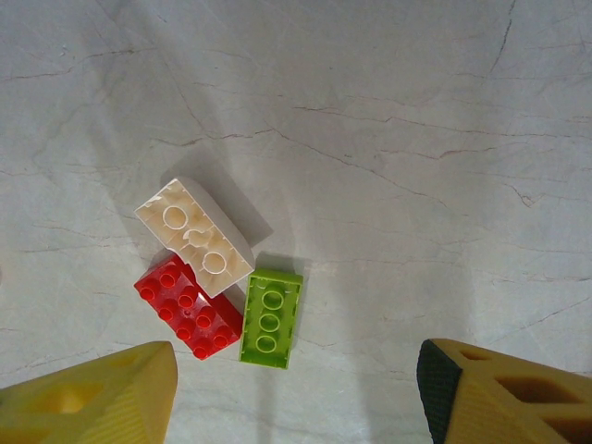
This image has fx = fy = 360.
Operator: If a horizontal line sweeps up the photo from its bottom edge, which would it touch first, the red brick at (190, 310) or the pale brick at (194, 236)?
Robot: the red brick
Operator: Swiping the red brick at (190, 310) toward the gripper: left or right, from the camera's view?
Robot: right
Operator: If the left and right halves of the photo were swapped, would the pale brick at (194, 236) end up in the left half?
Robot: no
